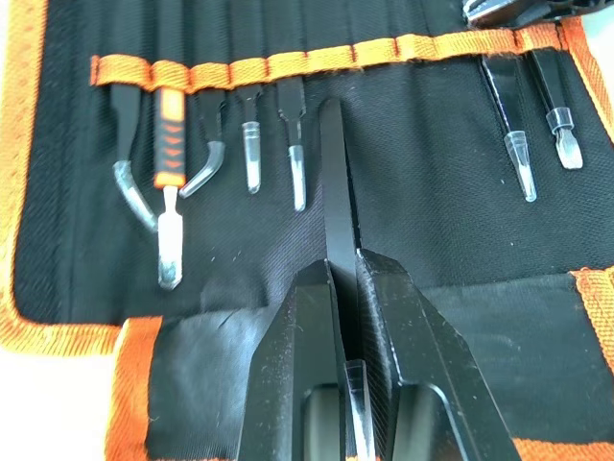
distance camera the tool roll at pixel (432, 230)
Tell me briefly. Measured from the camera, the tool roll at pixel (432, 230) is 4.8 inches away.
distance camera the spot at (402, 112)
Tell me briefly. Measured from the camera, the spot at (402, 112) is 5.3 inches away.
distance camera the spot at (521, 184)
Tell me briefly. Measured from the camera, the spot at (521, 184) is 5.0 inches away.
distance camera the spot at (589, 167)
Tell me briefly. Measured from the camera, the spot at (589, 167) is 5.1 inches away.
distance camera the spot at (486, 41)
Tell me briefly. Measured from the camera, the spot at (486, 41) is 5.5 inches away.
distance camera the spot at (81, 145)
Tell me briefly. Measured from the camera, the spot at (81, 145) is 5.1 inches away.
